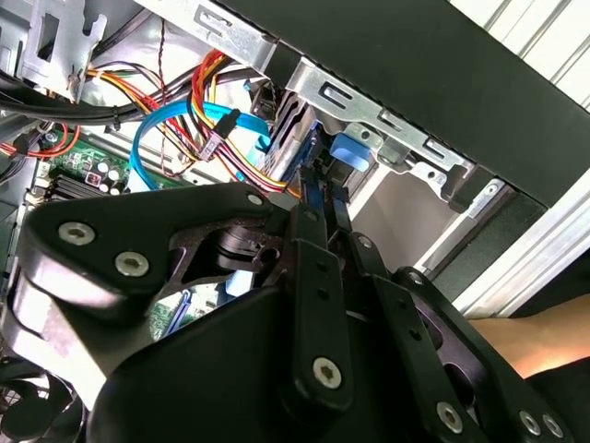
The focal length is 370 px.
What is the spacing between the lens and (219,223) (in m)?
0.10

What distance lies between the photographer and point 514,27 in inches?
11.09

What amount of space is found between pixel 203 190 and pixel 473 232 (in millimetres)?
122

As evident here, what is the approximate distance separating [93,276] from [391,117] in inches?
4.45

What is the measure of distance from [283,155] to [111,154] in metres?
0.20

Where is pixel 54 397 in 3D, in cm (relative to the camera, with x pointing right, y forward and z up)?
(-22.6, 34.1, -16.8)

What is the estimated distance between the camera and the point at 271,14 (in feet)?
0.37

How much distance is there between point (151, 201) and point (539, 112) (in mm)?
138

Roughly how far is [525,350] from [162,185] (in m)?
0.44

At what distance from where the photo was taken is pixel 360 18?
116 millimetres

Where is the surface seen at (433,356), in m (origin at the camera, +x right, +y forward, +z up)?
(0.031, 0.081, -0.031)

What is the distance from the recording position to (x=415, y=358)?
0.254 ft

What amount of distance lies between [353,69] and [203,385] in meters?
0.11

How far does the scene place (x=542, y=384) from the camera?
1.999ft

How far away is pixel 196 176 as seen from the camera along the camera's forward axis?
1.048 ft

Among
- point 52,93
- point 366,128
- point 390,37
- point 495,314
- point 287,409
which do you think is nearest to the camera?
point 287,409

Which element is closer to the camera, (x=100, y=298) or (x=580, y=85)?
(x=100, y=298)

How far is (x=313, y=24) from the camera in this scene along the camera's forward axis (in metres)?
0.12

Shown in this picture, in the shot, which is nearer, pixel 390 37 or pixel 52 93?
pixel 390 37

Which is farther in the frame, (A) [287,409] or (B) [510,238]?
(B) [510,238]

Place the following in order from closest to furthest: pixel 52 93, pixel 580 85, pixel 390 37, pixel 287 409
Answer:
pixel 287 409, pixel 390 37, pixel 52 93, pixel 580 85

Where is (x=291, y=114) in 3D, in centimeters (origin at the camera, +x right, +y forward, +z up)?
(-0.1, 20.2, 5.8)

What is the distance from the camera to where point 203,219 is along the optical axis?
91 mm
